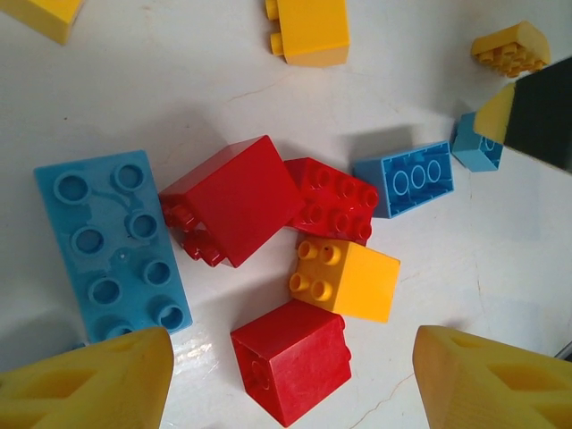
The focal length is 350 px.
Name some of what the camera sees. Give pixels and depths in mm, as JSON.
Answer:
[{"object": "long blue plate", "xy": [113, 240], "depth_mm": 108}, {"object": "red brick", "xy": [290, 361], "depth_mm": 136}, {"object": "yellow brick", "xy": [345, 281], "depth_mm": 152}]

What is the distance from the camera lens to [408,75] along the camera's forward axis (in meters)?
0.224

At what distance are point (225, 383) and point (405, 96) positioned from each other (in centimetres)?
19.4

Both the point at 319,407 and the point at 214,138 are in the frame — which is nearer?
the point at 214,138

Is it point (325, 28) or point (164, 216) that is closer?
point (164, 216)

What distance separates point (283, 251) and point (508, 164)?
0.826ft

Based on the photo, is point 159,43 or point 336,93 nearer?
point 159,43

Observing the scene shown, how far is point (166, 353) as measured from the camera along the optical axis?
3.63 inches

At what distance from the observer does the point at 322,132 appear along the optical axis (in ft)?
0.599

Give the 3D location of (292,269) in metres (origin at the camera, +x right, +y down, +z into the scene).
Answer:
(0.003, 0.027, 0.174)

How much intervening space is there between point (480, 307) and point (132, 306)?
0.279m

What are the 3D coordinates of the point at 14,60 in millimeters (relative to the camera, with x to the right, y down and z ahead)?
(-85, -48, 109)

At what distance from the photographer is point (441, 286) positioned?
9.96 inches

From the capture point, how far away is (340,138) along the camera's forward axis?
0.190 m

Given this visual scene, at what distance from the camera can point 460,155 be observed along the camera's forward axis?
0.251m

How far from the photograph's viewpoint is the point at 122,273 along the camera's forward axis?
4.32 inches

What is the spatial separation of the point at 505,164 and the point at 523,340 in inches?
6.94

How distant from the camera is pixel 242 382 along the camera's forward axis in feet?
0.525
